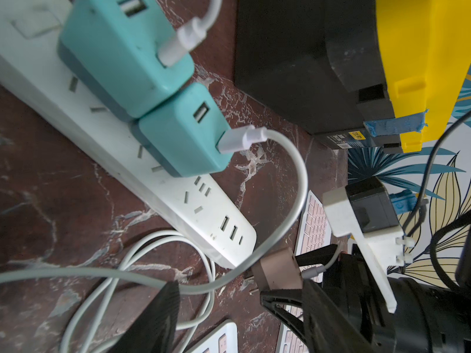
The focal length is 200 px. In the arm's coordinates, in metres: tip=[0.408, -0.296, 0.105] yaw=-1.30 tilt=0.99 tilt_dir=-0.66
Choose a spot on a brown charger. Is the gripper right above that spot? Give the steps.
Brown charger: at (278, 269)
Where the gripper would land: (153, 252)
Error right in the image ≈ 0.109 m
Error up in the image ≈ -0.033 m
Image right, in the arm's axes = (cos(yaw), sin(yaw)) = (cos(-1.30), sin(-1.30)) = (0.267, -0.964)
Image up, in the arm's axes = (-sin(yaw), cos(yaw)) = (0.964, 0.267)
Move = error right · image right + error up · image up = 0.109 · (0.267, -0.964) + (-0.033) · (0.964, 0.267) = (-0.003, -0.114) m
Goal = tip + move = (0.408, -0.296) + (-0.003, -0.114) = (0.405, -0.410) m
Distance to move = √((-0.003)² + (-0.114)²) = 0.114 m
Lined up (within 0.02 m)? 0.114 ≥ 0.02, so no
